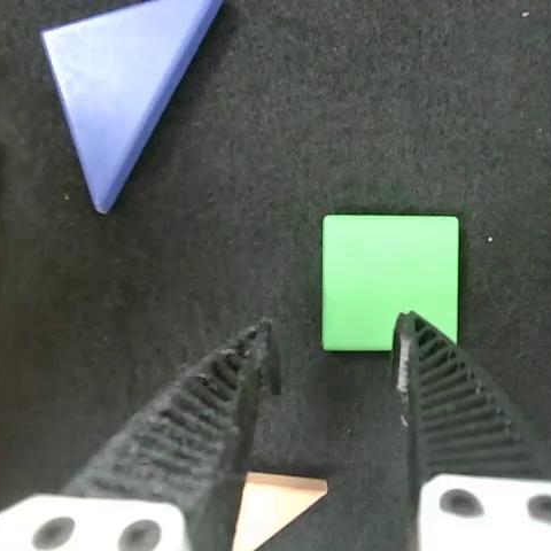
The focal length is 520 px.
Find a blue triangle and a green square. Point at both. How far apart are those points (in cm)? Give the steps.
Blue triangle: pixel (125, 75), depth: about 13.5 cm
Green square: pixel (390, 282), depth: about 13.7 cm
Difference across the image: about 8.7 cm
Depth difference = 13.7 - 13.5 = 0.2 cm
Distance = sqrt(difference across the image^2 + depth difference^2) = sqrt(8.7^2 + 0.2^2) = 8.7 cm
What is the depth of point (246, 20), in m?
0.144
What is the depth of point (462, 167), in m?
0.144
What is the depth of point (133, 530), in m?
0.068
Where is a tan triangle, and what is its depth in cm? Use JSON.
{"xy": [277, 505], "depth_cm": 13.9}
